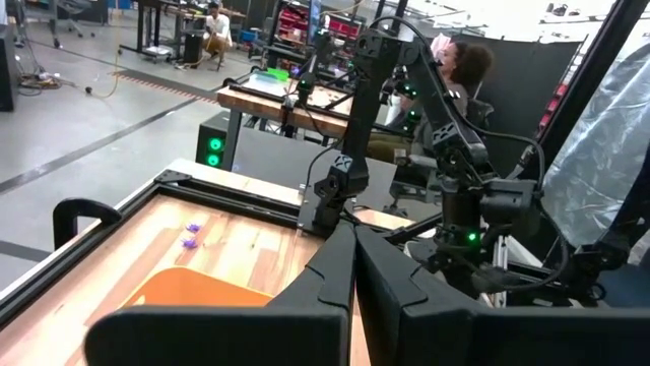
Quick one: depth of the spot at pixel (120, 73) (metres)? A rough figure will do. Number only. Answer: 4.4
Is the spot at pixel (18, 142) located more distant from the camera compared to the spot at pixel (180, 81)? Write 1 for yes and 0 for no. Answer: 0
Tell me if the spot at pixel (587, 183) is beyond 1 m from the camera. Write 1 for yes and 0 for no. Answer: 1
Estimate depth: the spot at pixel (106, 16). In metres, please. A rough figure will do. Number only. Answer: 5.4
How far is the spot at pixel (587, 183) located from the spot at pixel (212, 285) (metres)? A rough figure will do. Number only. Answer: 2.6
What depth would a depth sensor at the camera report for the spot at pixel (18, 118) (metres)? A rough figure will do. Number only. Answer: 2.6
